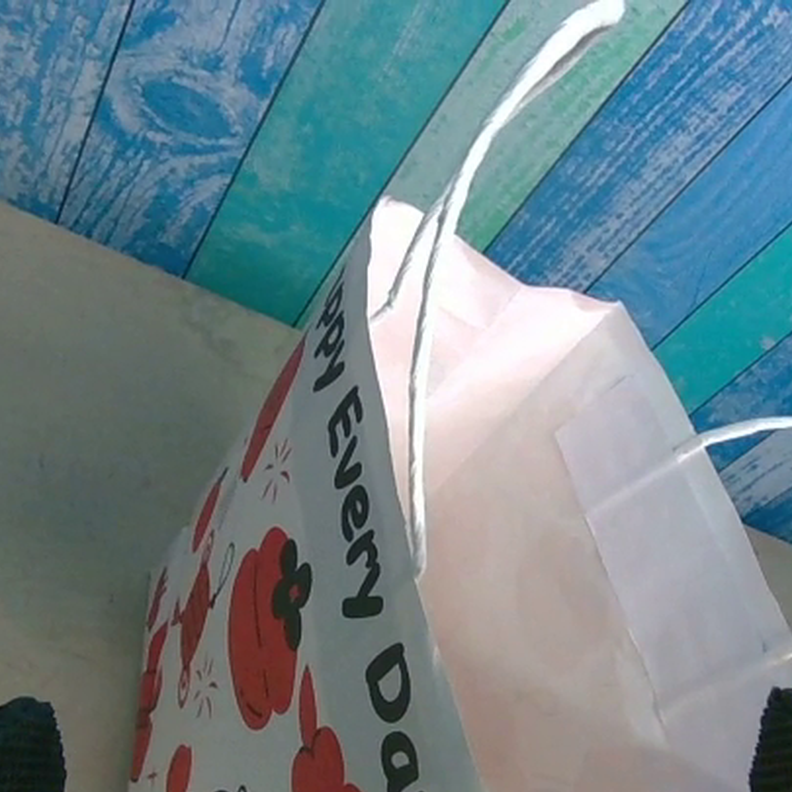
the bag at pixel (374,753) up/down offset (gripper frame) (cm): down 5
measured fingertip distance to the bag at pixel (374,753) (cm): 7
